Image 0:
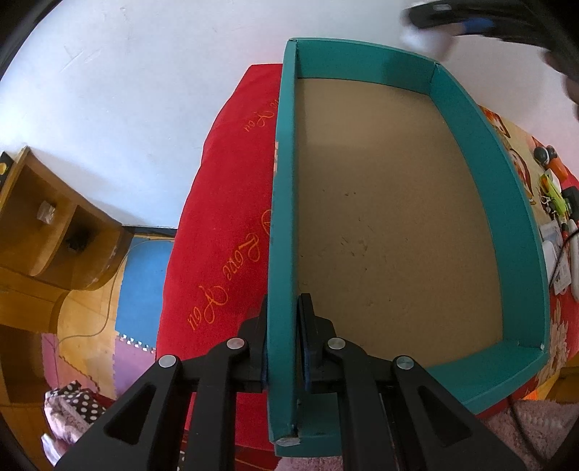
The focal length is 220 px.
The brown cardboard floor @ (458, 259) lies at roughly 14.2 centimeters from the camera.
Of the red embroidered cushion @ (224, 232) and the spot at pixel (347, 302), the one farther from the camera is the red embroidered cushion @ (224, 232).
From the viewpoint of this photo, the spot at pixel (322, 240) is 15.3 centimeters away.
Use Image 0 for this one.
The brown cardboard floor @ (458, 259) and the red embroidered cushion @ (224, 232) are 18.6 centimeters apart.
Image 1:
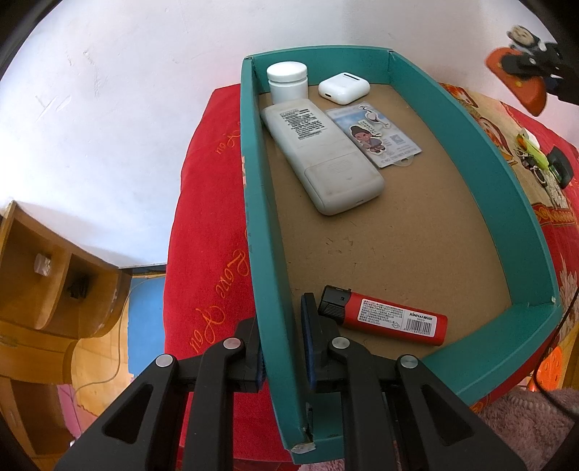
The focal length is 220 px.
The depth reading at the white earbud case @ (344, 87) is 18.1 centimeters.
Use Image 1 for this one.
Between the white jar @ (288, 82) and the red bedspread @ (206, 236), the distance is 15.9 centimeters.
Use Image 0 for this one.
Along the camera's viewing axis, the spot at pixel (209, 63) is 23.8 centimeters out.
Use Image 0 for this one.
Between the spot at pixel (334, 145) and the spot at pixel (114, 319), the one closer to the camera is the spot at pixel (334, 145).
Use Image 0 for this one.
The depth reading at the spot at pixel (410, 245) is 14.9 centimeters.
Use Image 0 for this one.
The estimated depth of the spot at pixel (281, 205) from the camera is 10.2 centimeters.
